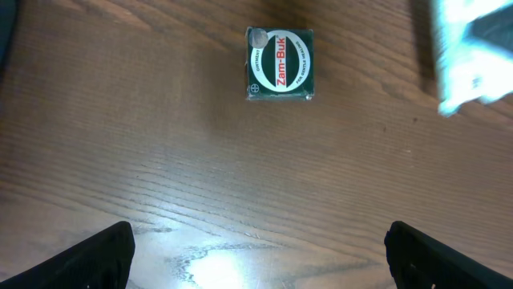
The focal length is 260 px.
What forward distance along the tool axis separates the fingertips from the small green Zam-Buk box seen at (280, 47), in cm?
18cm.
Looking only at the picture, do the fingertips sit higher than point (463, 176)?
No.
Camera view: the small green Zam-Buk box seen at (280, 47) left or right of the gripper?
Right.
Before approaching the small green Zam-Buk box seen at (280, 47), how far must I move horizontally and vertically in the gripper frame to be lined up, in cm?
Right by 2cm, up by 5cm.
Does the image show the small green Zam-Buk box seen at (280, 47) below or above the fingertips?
Above.
